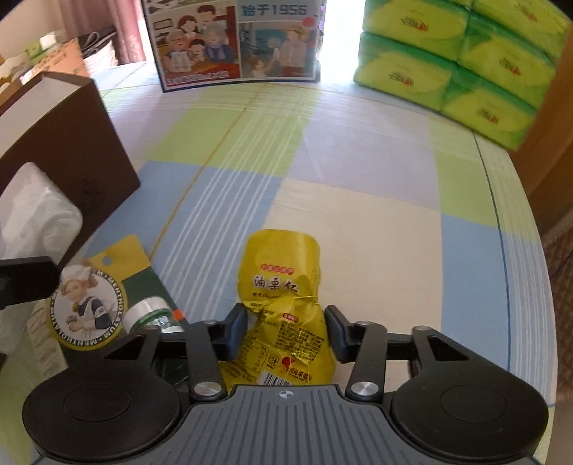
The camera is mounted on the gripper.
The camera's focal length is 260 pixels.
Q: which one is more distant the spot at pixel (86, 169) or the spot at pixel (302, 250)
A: the spot at pixel (86, 169)
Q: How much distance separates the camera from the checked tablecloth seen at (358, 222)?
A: 8.2 in
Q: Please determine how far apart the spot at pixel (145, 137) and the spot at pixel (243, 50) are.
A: 6.5 in
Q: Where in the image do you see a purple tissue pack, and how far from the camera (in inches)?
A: I can't tell, because I don't see any purple tissue pack.
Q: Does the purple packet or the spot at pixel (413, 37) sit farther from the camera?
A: No purple packet in view, so I can't say.
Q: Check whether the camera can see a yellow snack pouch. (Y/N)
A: Y
